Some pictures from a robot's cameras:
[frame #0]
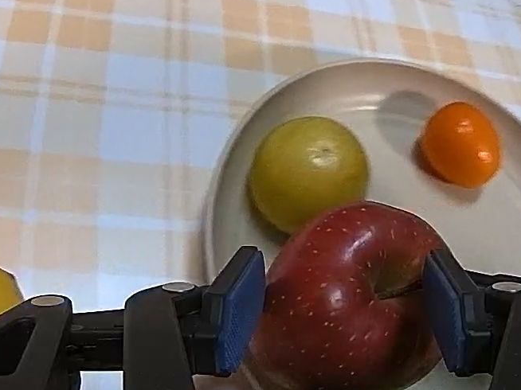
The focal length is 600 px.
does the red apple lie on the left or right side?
right
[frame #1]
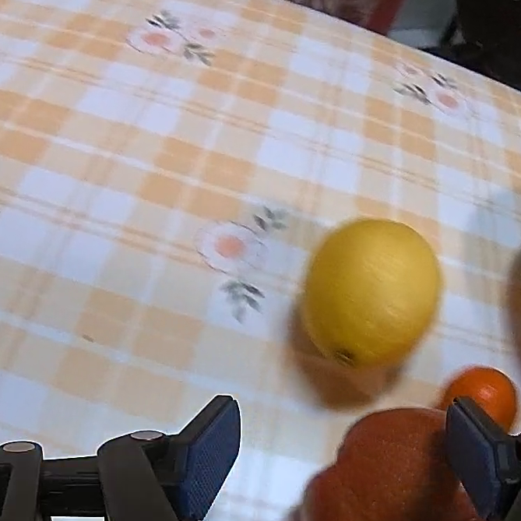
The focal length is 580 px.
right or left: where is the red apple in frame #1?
right
